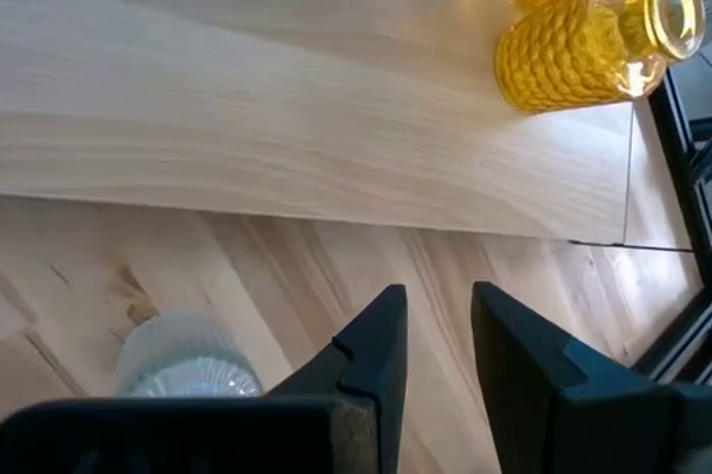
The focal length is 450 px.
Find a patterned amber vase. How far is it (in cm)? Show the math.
Pixel: (588, 51)
Edge pixels: (497, 54), (702, 26)
Apparent span = √((702 - 497)² + (54 - 26)²) = 207 px
Real span ≈ 10.8 cm
Distance from the camera = focal length × real span / apparent span = 450 × 10.8 / 207 = 23.5 cm
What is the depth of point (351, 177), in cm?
24.3
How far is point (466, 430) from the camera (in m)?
0.342
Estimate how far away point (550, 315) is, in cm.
38.2
